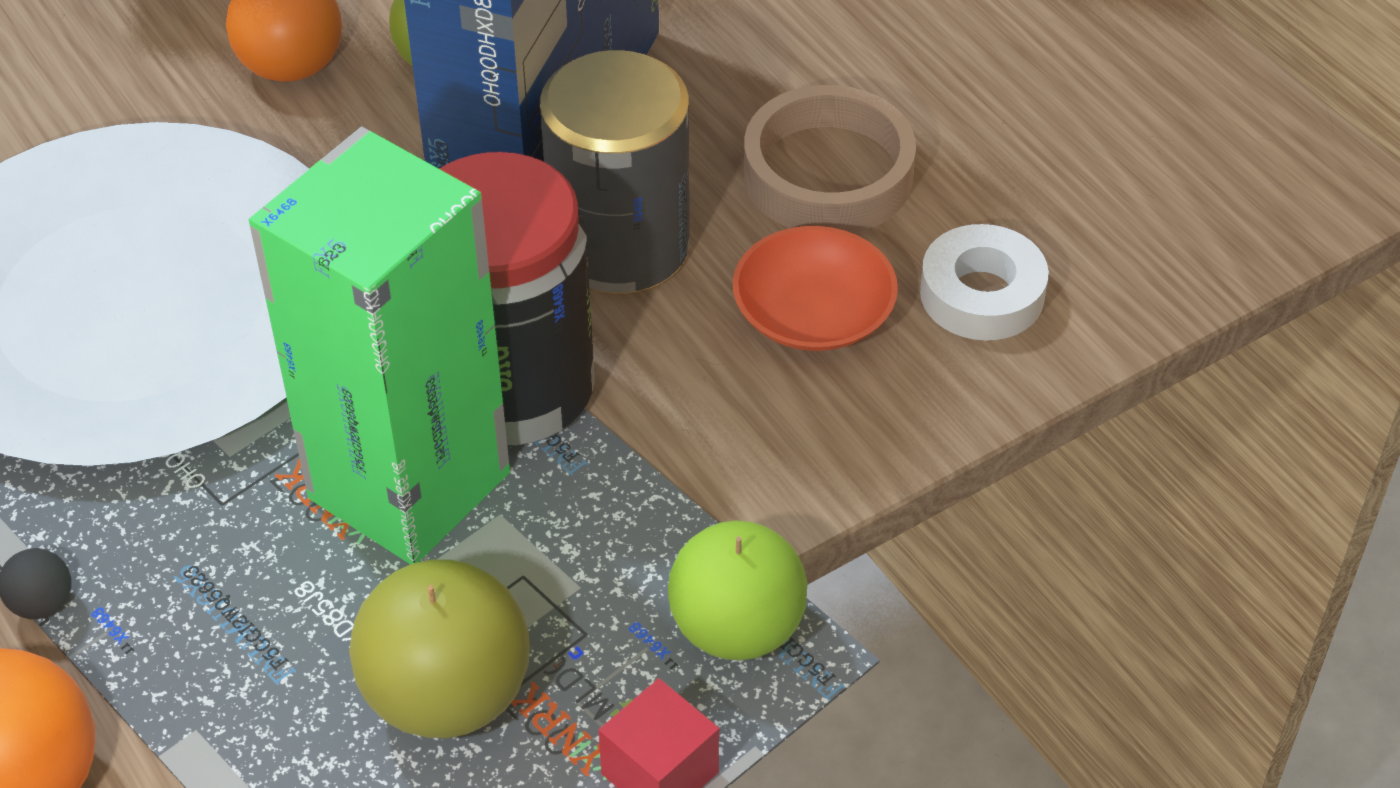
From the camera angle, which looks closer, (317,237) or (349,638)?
(317,237)

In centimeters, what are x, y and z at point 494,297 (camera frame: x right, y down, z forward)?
(-9.4, -4.4, 105.8)

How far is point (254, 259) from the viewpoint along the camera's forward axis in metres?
1.22

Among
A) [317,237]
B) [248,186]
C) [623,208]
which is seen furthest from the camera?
[248,186]

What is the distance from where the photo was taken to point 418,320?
99.2 cm

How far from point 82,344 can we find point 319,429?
0.618 ft

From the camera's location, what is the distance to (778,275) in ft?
3.98

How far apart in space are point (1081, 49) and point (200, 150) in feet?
1.65

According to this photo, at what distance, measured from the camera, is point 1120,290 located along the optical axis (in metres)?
1.21

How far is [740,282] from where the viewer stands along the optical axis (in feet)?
3.91

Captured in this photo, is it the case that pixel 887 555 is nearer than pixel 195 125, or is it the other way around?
pixel 195 125

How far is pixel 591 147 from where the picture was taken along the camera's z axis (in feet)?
3.71

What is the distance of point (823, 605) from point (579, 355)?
1.03 metres

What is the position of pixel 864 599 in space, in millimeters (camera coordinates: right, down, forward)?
(151, 188, 2118)

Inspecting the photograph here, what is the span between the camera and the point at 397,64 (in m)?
1.33

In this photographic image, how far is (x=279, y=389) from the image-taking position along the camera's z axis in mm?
1146

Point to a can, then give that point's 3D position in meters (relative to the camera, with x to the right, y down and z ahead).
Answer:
(623, 163), at (-0.038, -0.113, 1.135)

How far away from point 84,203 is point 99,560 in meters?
0.24
